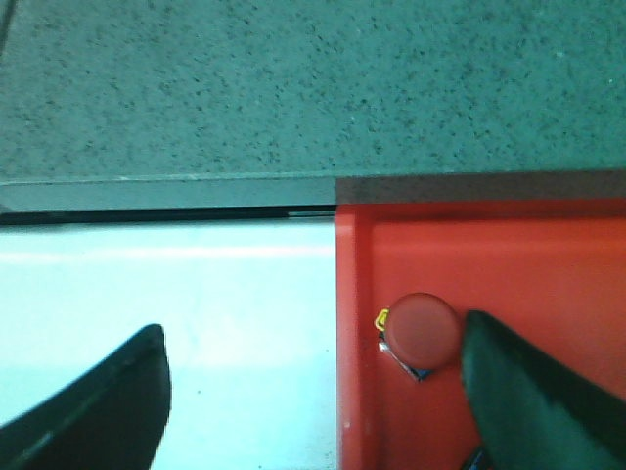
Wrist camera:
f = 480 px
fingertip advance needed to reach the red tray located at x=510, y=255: 199 mm
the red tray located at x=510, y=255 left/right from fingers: right: 129 mm
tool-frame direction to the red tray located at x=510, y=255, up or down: down
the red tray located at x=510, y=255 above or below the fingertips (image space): above
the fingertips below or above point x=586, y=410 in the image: above
